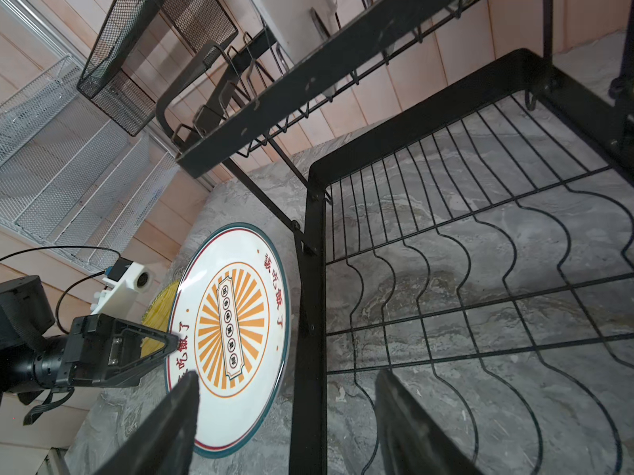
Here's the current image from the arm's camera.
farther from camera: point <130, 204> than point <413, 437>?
yes
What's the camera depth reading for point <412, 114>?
36.6 cm
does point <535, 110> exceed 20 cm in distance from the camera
yes
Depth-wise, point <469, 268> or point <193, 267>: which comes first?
point <469, 268>
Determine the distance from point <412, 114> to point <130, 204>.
62.7 cm
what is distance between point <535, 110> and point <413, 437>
40.1 cm
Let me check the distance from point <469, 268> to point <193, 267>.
30.8 cm
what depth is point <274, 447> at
29.0 cm
